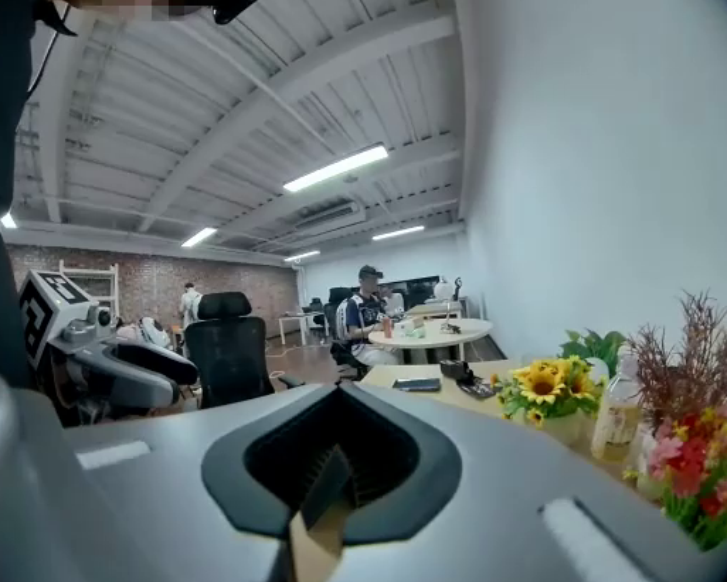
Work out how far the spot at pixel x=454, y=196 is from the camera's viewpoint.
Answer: Along the camera's viewing axis, the spot at pixel x=454, y=196 is 3.96 meters out.
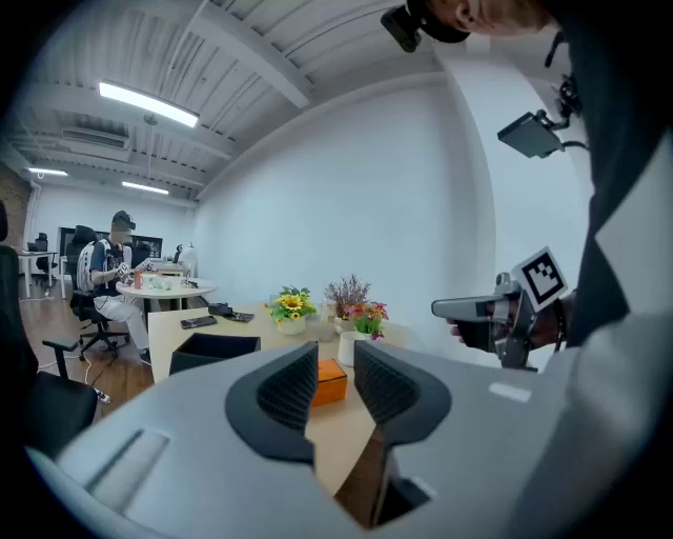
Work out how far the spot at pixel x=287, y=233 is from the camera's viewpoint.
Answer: Along the camera's viewing axis, the spot at pixel x=287, y=233 is 1.49 meters out.
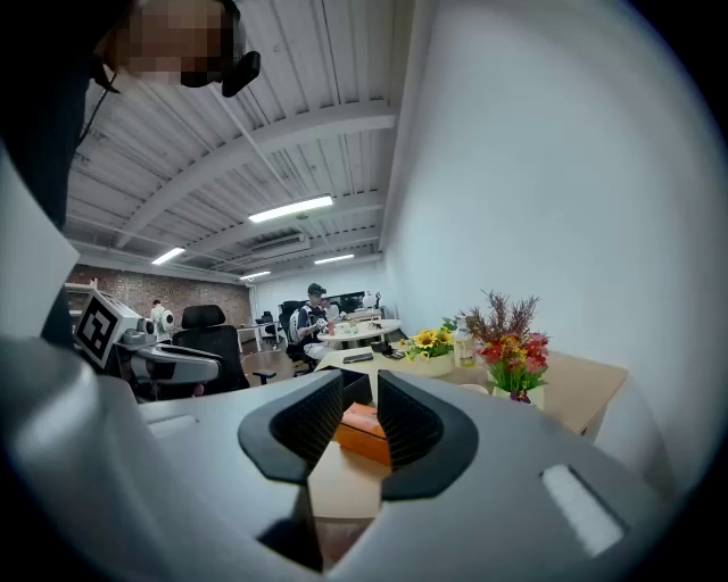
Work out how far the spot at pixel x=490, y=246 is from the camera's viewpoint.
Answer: Along the camera's viewing axis, the spot at pixel x=490, y=246 is 0.84 meters out.
